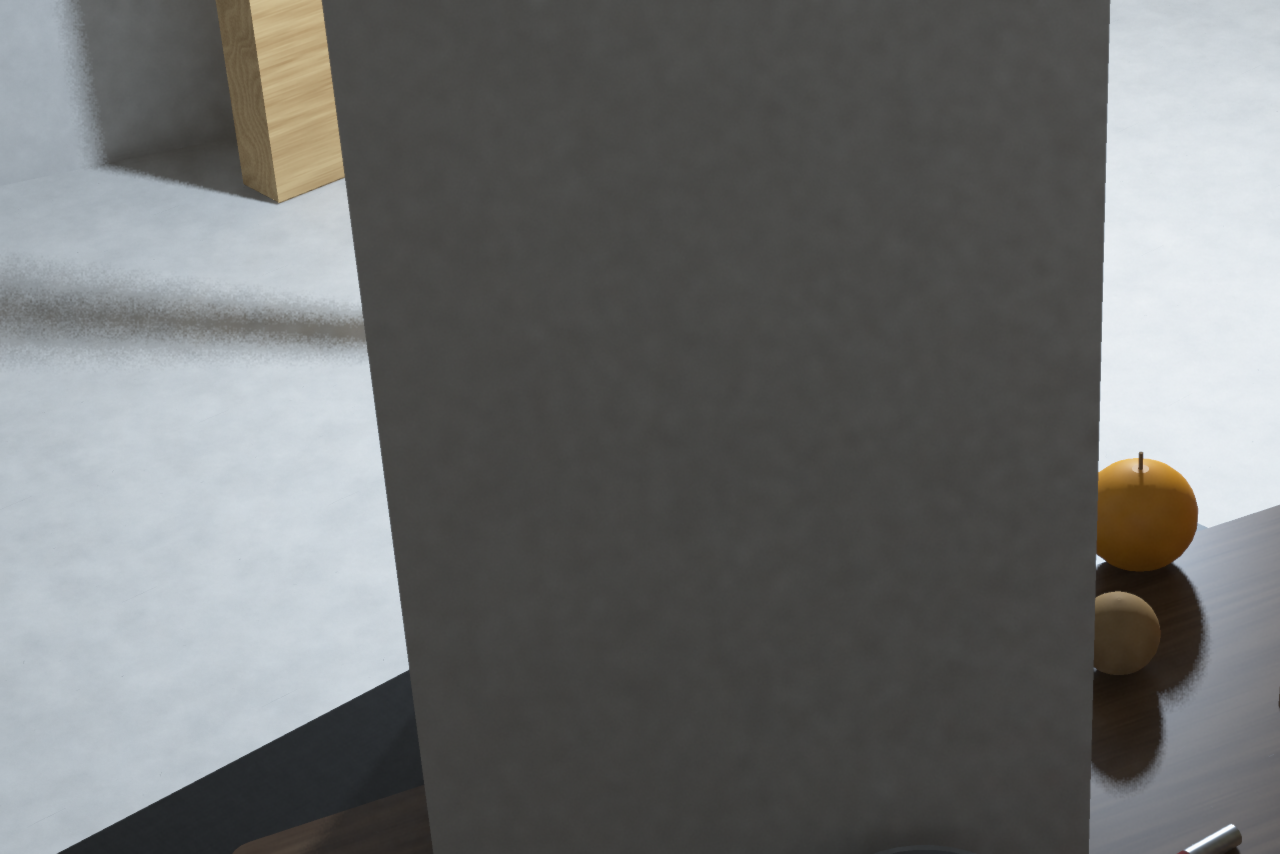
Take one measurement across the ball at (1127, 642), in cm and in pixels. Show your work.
Real size ~ 4.1 cm
Edge pixels: (1127, 593), (1127, 673)
Size in pixels = 673 - 593 = 80 px
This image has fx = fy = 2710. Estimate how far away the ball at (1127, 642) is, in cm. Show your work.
Distance = focal length * real size / size in pixels = 2710 * 4.1 / 80 = 138.9 cm
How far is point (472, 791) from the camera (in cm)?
111.3
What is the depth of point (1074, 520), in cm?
106.9
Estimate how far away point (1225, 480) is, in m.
2.757
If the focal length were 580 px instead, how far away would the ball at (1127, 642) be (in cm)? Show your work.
Distance = focal length * real size / size in pixels = 580 * 4.1 / 80 = 29.7 cm
